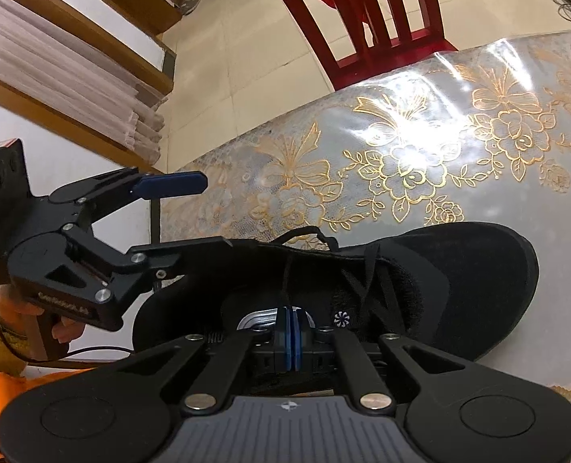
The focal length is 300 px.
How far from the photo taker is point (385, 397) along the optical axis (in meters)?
0.05

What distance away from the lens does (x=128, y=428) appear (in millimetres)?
43

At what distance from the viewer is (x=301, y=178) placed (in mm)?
287

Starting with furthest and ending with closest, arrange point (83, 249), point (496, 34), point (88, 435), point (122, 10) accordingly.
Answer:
point (122, 10), point (496, 34), point (83, 249), point (88, 435)

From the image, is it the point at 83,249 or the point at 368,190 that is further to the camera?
the point at 368,190

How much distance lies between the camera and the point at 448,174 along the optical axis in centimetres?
22.2

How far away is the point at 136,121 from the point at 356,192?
1571 millimetres

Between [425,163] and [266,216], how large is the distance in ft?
0.52

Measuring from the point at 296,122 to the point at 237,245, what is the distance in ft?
0.67

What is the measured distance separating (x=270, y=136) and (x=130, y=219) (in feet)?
3.52

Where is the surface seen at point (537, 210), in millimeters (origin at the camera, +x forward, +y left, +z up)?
(178, -201, 19)

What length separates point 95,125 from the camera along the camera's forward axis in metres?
1.14

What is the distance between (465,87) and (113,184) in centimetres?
32.3

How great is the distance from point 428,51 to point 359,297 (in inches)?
30.80

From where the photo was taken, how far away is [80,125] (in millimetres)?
1026

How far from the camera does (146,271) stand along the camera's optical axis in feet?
0.42

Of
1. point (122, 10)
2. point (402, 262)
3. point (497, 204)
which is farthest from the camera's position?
point (122, 10)

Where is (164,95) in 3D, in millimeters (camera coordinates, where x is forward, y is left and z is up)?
(1766, 818, 923)

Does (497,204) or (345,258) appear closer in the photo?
(345,258)

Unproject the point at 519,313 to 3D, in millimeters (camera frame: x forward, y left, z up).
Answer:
(128, -134, -46)

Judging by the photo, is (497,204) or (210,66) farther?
(210,66)

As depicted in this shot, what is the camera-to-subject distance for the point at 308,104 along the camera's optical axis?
0.31 m

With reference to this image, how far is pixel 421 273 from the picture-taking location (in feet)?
0.49
